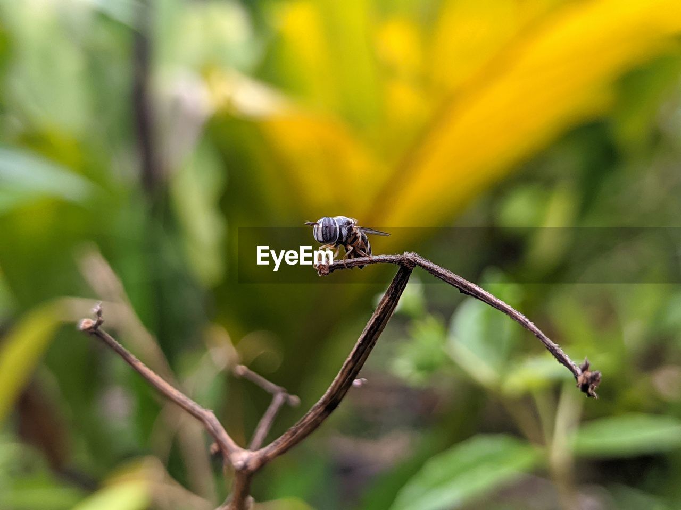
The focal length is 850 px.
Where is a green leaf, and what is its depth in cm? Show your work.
Location: (483, 333)
Opposite edges: (474, 378), (497, 274)
Size in pixels = √((497 - 474)² + (378 - 274)²) = 107 px
Physical size ≈ 1.8 cm
Depth = focal length · physical size / size in pixels = 850 · 1.8 / 107 = 14.3 cm
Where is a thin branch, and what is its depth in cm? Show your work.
Location: (486, 297)
Opposite edges: (336, 260), (600, 373)
Size in pixels = √((600 - 336)² + (373 - 260)²) = 287 px
Physical size ≈ 2.6 cm
Depth = focal length · physical size / size in pixels = 850 · 2.6 / 287 = 7.7 cm
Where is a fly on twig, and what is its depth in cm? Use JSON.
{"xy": [344, 236], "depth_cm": 9.3}
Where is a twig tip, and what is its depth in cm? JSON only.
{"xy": [588, 379], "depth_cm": 7.2}
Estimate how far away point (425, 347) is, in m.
0.136
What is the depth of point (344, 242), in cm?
9.3
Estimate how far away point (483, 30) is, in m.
0.194
